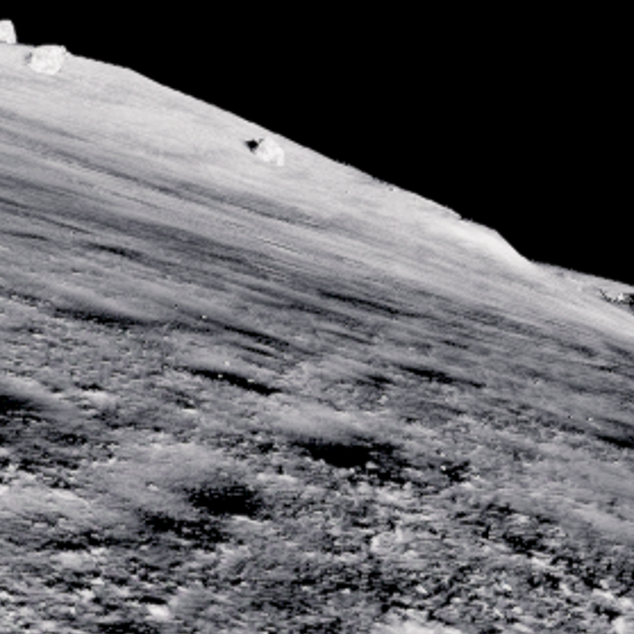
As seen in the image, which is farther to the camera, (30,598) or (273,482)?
(273,482)

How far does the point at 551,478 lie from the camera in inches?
223

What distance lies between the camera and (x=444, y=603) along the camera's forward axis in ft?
9.55

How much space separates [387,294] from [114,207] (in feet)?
22.8

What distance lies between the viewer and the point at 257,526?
288cm

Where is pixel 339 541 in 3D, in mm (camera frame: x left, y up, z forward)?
(-69, -919, 3064)

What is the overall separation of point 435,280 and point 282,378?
29723 millimetres

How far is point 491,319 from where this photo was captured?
23.1 metres

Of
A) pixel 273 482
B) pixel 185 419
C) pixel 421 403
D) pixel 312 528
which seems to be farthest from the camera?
pixel 421 403

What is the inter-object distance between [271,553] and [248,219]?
28.3 meters

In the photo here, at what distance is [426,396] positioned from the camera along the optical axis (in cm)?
700

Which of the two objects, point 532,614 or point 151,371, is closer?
point 532,614

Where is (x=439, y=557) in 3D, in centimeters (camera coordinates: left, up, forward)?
(-50, -104, 335)

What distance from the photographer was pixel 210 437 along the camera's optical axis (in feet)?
12.0

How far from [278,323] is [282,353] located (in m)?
1.56

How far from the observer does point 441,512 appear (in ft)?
13.0

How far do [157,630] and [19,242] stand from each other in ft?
19.8

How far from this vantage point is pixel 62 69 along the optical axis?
72.0m

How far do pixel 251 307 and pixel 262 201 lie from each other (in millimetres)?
43377

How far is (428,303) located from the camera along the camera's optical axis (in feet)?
66.7

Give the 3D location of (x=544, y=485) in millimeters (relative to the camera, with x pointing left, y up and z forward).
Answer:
(-1470, -1139, 5385)

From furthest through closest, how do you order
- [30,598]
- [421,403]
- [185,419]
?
1. [421,403]
2. [185,419]
3. [30,598]
